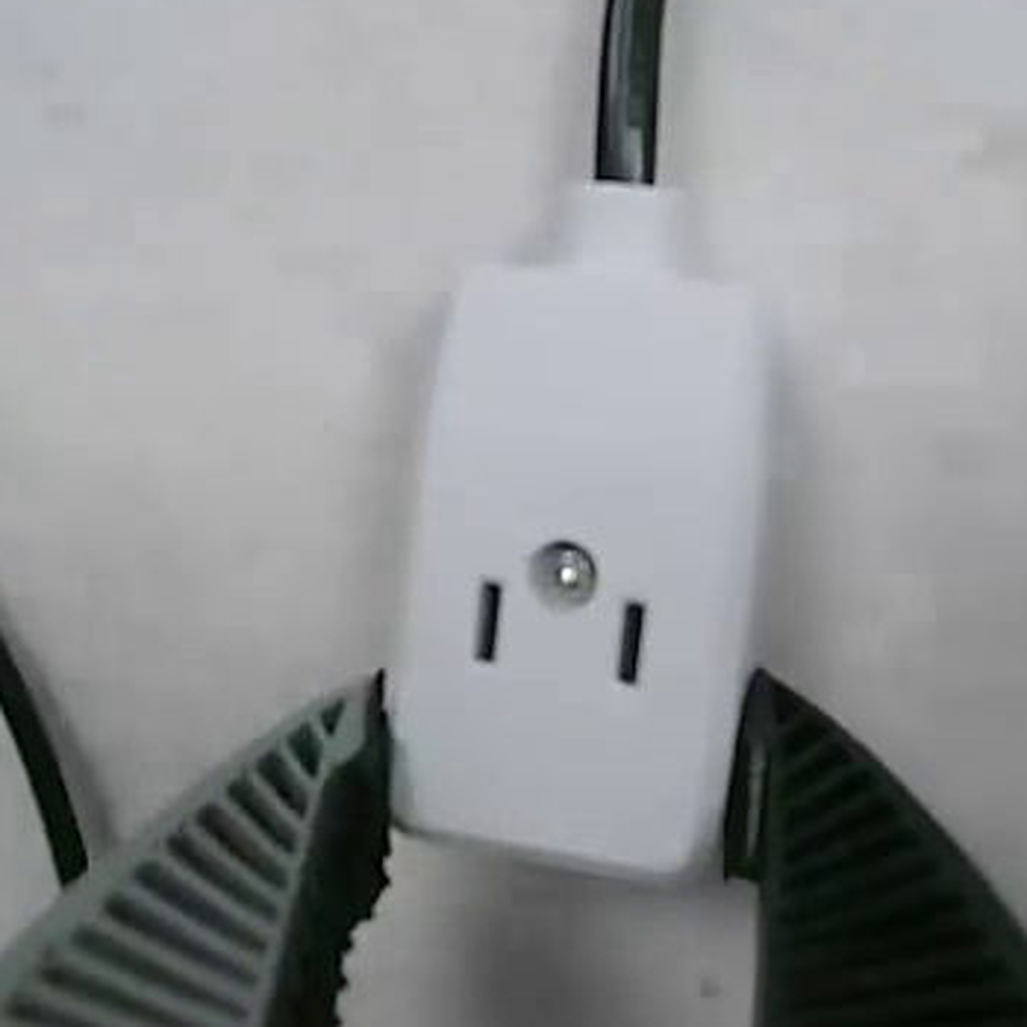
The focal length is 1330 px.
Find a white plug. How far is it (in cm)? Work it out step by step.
Position in the image: (575, 669)
Opposite edges: (546, 858), (638, 187)
Size in pixels = √((638 − 546)² + (858 − 187)²) = 677 px
Real size ≈ 5.4 cm
Distance = focal length × real size / size in pixels = 1330 × 5.4 / 677 = 10.6 cm
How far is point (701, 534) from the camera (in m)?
0.102
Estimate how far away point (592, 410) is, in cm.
10.4
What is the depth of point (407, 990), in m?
0.147
